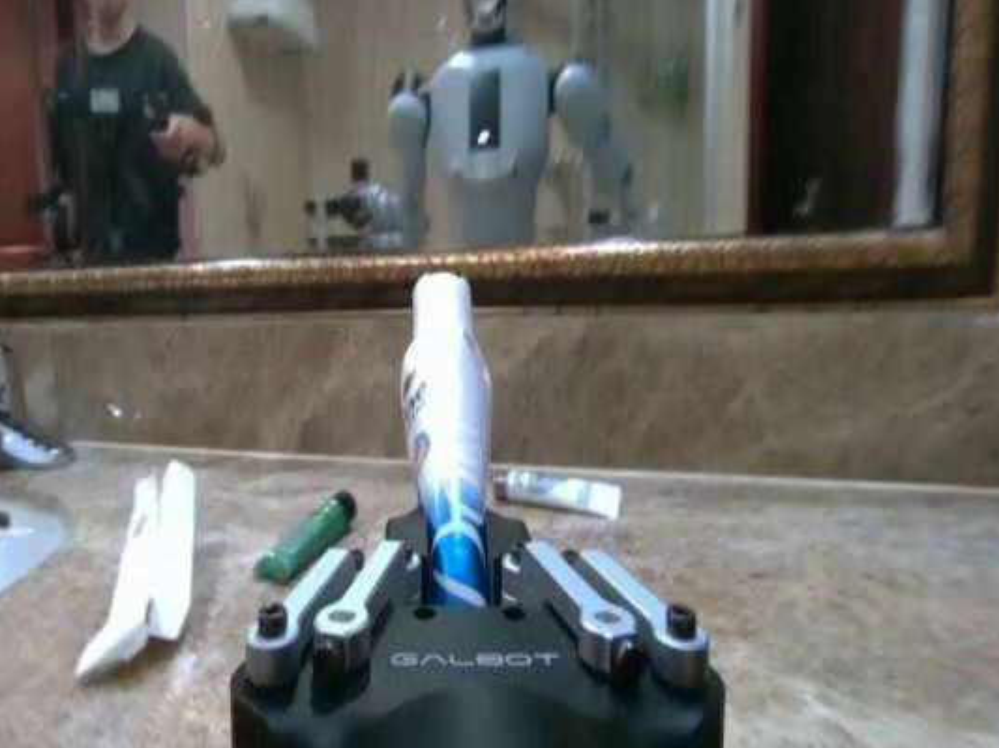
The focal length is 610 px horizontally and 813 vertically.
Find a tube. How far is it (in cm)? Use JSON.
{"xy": [447, 415], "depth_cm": 21.7}
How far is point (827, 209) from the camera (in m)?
1.403
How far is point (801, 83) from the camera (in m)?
1.498
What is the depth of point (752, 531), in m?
0.499
